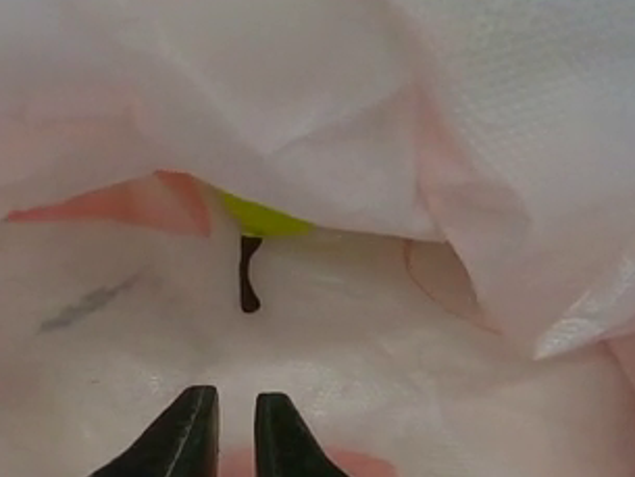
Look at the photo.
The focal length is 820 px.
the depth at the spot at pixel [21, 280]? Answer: It's 20.3 cm away.
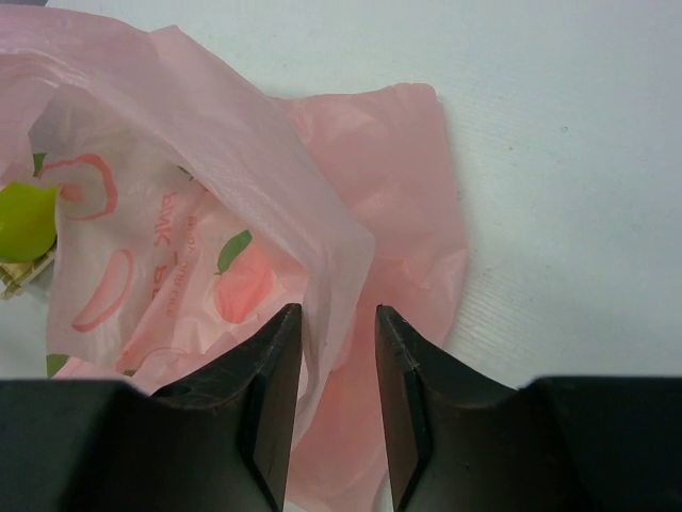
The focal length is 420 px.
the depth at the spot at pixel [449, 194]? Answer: It's 30.9 cm away.
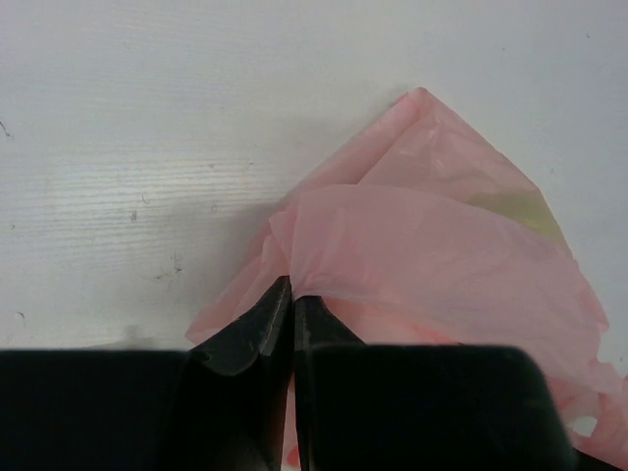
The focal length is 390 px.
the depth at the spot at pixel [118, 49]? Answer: It's 23.9 cm away.
